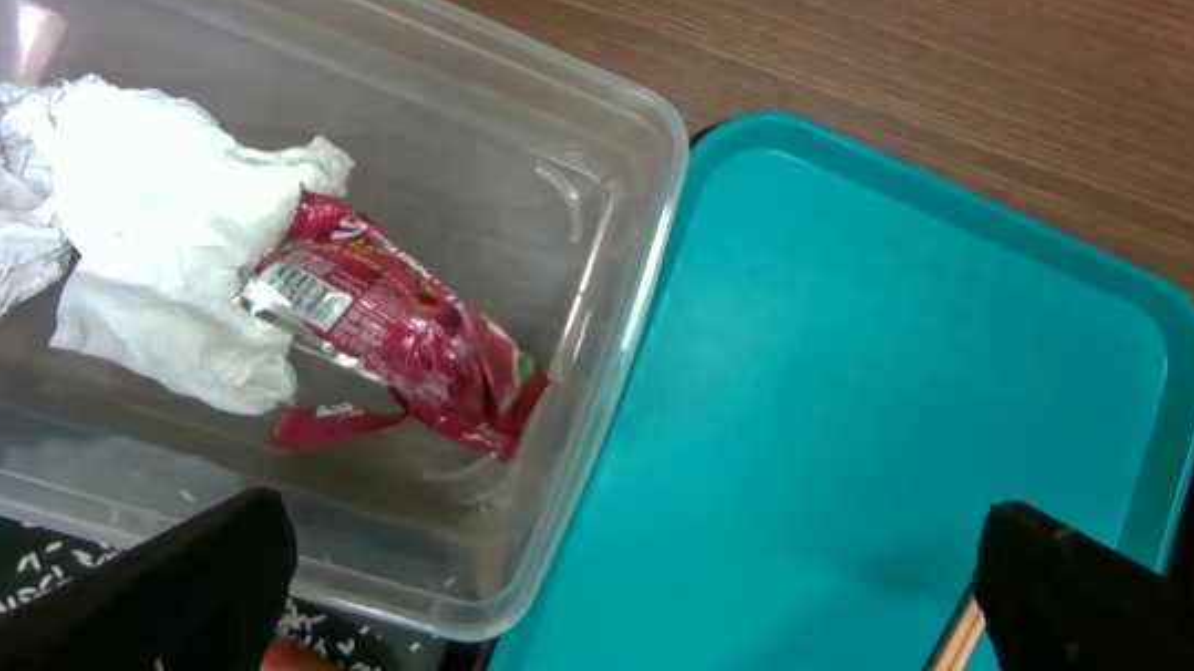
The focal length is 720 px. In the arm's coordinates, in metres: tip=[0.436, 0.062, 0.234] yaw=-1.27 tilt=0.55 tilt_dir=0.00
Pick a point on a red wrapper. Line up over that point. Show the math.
Red wrapper: at (337, 284)
Spot straight below the gripper: (543, 383)
Offset right in the picture ≈ -0.075 m
Offset up in the picture ≈ 0.040 m
Picture right, in the arm's axes = (cos(yaw), sin(yaw)) = (cos(-1.27), sin(-1.27)) = (0.296, -0.955)
Picture up, in the arm's axes = (-sin(yaw), cos(yaw)) = (0.955, 0.296)
Move = offset right × picture right + offset up × picture up = -0.075 × (0.296, -0.955) + 0.040 × (0.955, 0.296) = (0.016, 0.083) m
Goal = tip + move = (0.436, 0.062) + (0.016, 0.083) = (0.452, 0.145) m
Distance to move = √(0.016² + 0.083²) = 0.085 m
Lined up to begin with (within 0.02 m)? 0.085 ≥ 0.02, so no
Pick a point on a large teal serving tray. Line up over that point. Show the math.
Large teal serving tray: at (913, 362)
Spot straight below the gripper: (543, 383)
Offset right in the picture ≈ 0.183 m
Offset up in the picture ≈ 0.008 m
Picture right, in the arm's axes = (cos(yaw), sin(yaw)) = (cos(-1.27), sin(-1.27)) = (0.296, -0.955)
Picture up, in the arm's axes = (-sin(yaw), cos(yaw)) = (0.955, 0.296)
Move = offset right × picture right + offset up × picture up = 0.183 × (0.296, -0.955) + 0.008 × (0.955, 0.296) = (0.062, -0.172) m
Goal = tip + move = (0.436, 0.062) + (0.062, -0.172) = (0.498, -0.110) m
Distance to move = √(0.062² + (-0.172)²) = 0.183 m
Lined up to begin with (within 0.02 m)? 0.183 ≥ 0.02, so no
